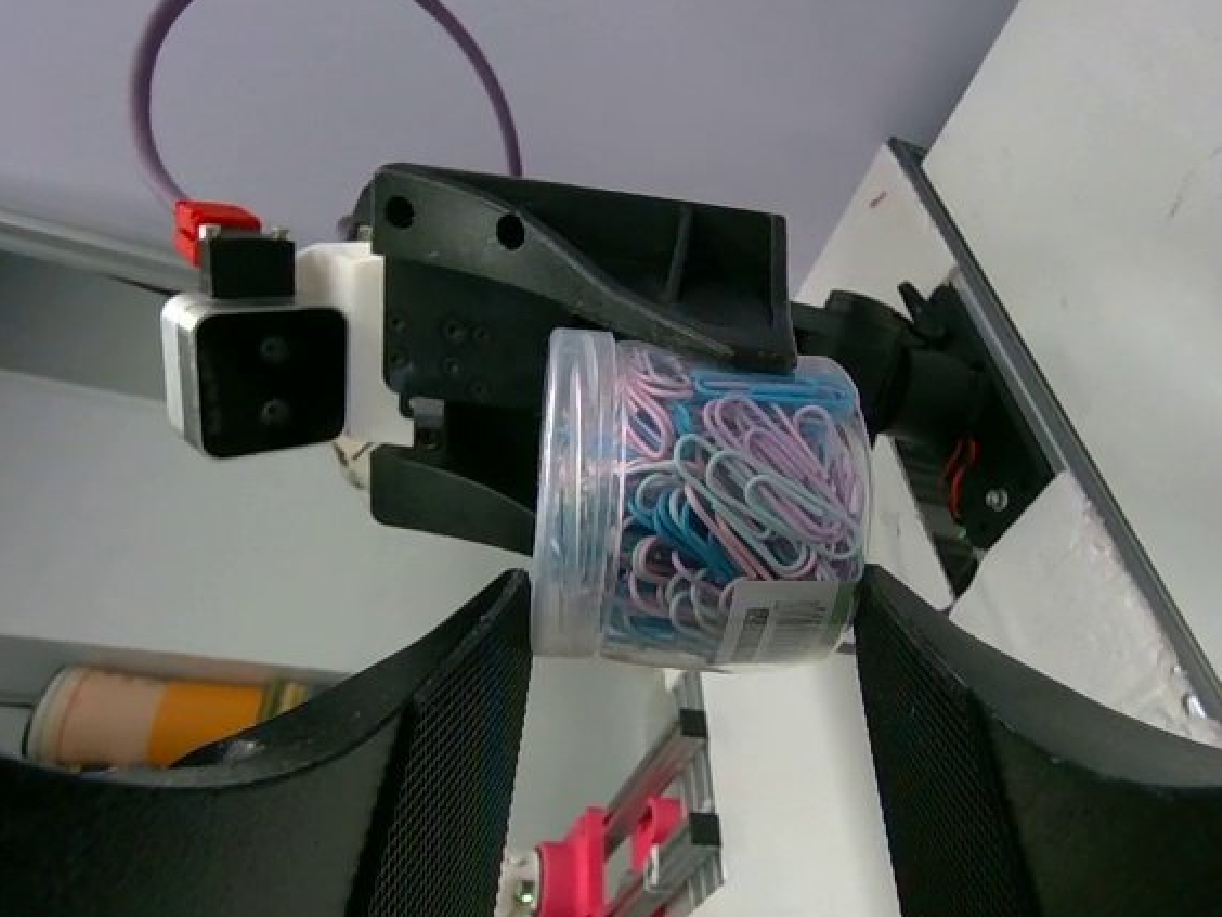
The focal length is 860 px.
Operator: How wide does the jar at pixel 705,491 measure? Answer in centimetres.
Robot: Around 5.1 cm across.
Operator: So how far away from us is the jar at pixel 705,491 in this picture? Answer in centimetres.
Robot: It's about 12.9 cm away.
